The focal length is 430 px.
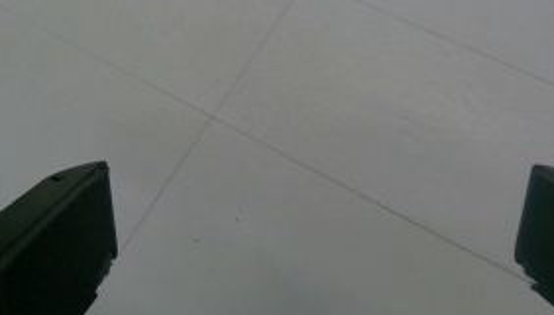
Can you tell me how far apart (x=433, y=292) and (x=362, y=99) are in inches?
3.55

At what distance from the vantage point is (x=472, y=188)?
0.615 feet

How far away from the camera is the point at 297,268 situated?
17.6 cm

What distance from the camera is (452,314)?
6.67 inches

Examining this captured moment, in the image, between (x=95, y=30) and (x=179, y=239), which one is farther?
(x=95, y=30)

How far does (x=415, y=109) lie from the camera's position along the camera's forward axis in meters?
0.201

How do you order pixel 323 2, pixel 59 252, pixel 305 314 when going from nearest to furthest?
1. pixel 59 252
2. pixel 305 314
3. pixel 323 2

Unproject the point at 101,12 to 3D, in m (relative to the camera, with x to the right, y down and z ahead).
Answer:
(-0.092, -0.075, 0.222)

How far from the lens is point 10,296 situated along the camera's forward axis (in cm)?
5.9

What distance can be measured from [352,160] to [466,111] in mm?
60

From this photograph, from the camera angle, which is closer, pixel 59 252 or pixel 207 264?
pixel 59 252

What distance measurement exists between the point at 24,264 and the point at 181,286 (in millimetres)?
119

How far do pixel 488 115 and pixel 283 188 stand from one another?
10.2 cm

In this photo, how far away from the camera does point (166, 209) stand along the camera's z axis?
185mm

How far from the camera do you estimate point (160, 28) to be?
0.714 ft

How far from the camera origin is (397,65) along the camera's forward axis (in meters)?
0.209

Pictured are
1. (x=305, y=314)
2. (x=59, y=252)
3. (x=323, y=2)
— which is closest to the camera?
(x=59, y=252)

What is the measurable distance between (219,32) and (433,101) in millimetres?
111

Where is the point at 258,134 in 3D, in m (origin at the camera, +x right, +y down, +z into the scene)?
(-0.009, -0.010, 0.197)

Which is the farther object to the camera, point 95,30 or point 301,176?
point 95,30

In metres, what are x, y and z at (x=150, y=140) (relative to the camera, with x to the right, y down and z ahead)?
(-0.058, -0.008, 0.196)

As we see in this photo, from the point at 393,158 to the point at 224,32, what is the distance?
0.104 m

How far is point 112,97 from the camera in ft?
0.670
